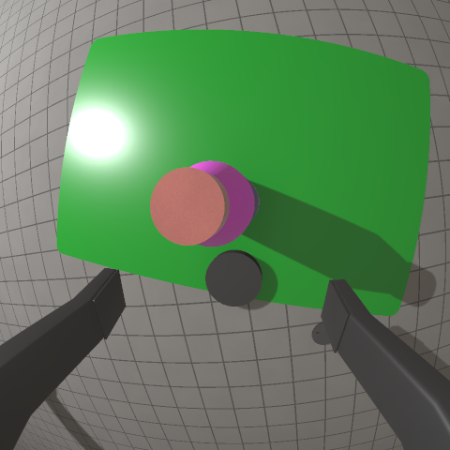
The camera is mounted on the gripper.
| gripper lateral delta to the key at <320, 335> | right by 8.6cm |
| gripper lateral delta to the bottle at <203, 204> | left by 0.7cm |
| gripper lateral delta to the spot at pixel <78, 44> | left by 20.0cm |
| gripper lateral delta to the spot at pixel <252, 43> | right by 1.8cm |
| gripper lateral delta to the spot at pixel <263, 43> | right by 2.9cm |
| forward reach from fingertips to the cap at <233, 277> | 12.0cm |
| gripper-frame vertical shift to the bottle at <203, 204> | up by 3.4cm |
